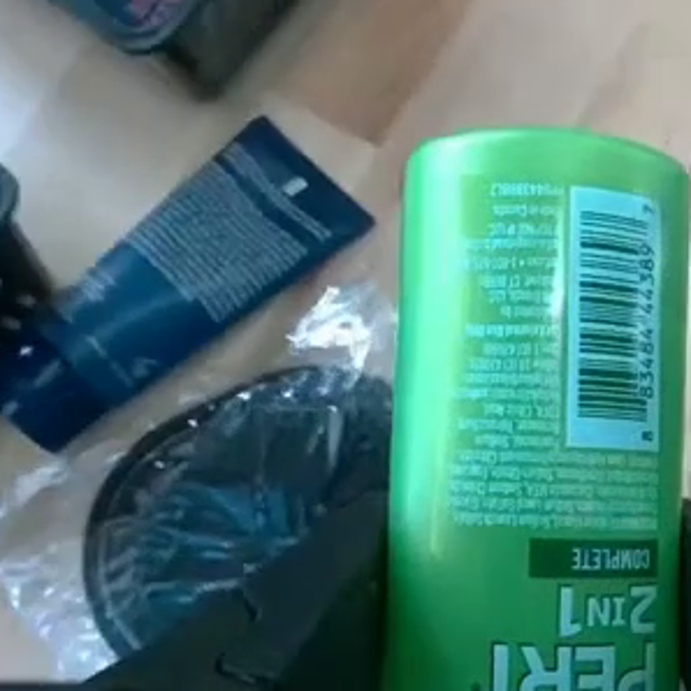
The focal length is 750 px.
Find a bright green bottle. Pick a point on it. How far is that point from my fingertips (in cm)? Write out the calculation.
Where the fingertips would meet: pixel (522, 543), depth ~ 11.0 cm
Bright green bottle: pixel (543, 430), depth ~ 8.2 cm
Ahead = object depth - fingertip depth = 8.2 - 11.0 = -2.8 cm
Right of the fingertips ~ 0.0 cm
Down from the fingertips ~ -1.7 cm
Total distance = sqrt(ahead**2 + right**2 + down**2) = sqrt((-2.8)**2 + 0.0**2 + (-1.7)**2) = 3.3 cm
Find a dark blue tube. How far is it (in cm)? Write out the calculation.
Location: (182, 263)
Edge pixels: (26, 432), (318, 167)
Size in pixels = sqrt((318 - 26)**2 + (432 - 167)**2) = 394 px
Real size ~ 10.0 cm
Distance = focal length * real size / size in pixels = 750 * 10.0 / 394 = 19.0 cm
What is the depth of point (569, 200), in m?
0.09
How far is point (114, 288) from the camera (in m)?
0.18
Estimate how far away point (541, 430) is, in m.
0.08
